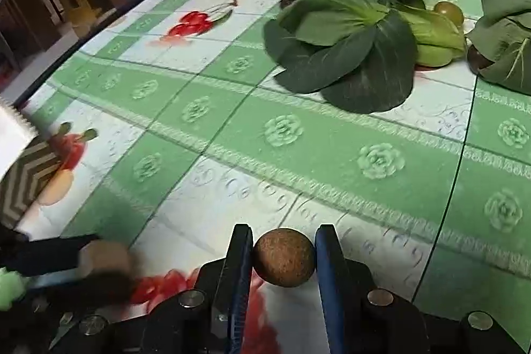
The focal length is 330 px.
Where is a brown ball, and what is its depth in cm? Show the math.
Pixel: (283, 257)
Edge pixels: (284, 227), (284, 287)
Span in the image = 287 − 227 = 60 px
Actual span ≈ 2.1 cm
Depth = focal length × actual span / span in the image = 330 × 2.1 / 60 = 11.6 cm
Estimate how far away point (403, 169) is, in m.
0.154
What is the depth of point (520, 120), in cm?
15.3
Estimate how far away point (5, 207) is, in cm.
18.0
